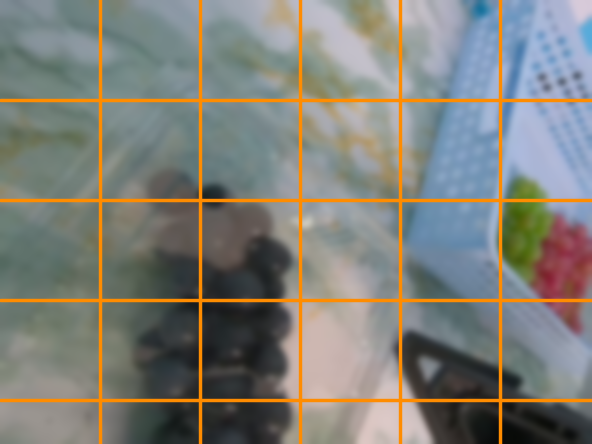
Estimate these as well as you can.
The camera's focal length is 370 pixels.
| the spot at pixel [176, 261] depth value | 17.4 cm |
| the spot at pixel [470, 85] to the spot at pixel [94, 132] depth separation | 11.6 cm |
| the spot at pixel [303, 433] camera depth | 22.0 cm |
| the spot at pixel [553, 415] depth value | 12.7 cm |
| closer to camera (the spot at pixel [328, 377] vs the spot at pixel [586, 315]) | The spot at pixel [586, 315] |
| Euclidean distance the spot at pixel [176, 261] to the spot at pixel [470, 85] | 26.4 cm |
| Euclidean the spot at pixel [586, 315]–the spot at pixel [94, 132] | 25.3 cm |
